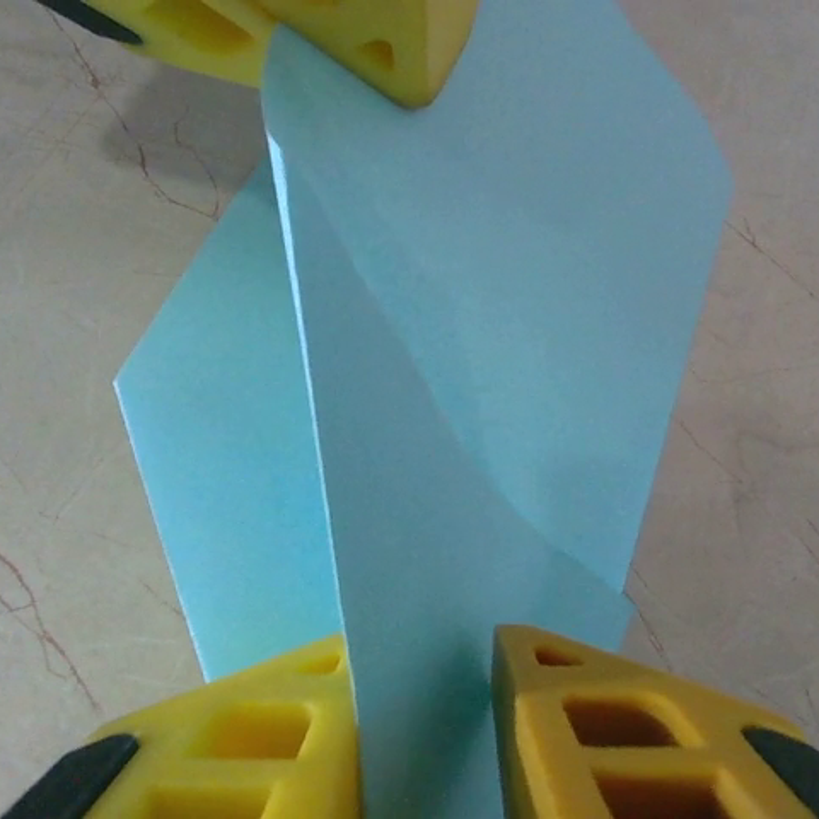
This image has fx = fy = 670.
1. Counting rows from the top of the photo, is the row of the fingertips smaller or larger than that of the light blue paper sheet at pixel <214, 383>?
larger
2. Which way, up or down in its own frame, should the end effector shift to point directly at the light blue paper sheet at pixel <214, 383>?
up
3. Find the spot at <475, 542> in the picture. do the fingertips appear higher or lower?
lower
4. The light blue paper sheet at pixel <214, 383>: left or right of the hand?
left
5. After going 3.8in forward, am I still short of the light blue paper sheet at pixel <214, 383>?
no
